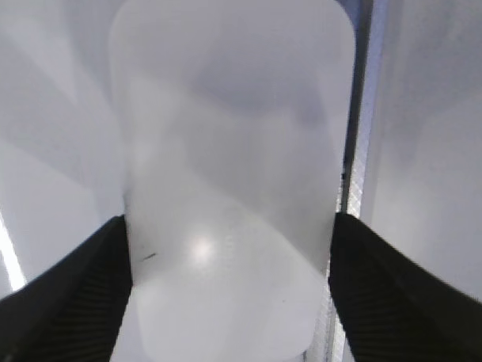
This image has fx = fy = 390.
Input: what's the in-plane offset to the eraser @ (x=232, y=157) from the tool tip's line
(in cm) Answer in JSON. Use signs: + is right and down.
Output: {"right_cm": 0.1, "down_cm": -3.1}
